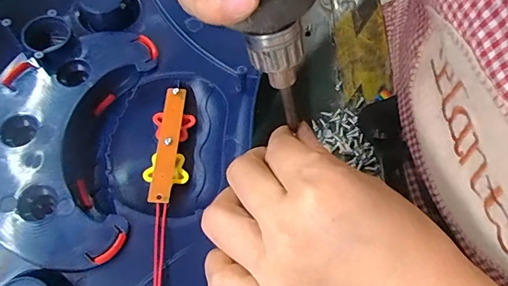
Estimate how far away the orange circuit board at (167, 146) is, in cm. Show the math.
Edges: (176, 88), (158, 203)
Physical size ≈ 7.3 cm
Apparent size = sqrt((176 - 158)^2 + (203 - 88)^2) = 116 px
Focal length ≈ 430 px
Distance from the camera = focal length * physical size / apparent size = 430 * 7.3 / 116 = 27.1 cm
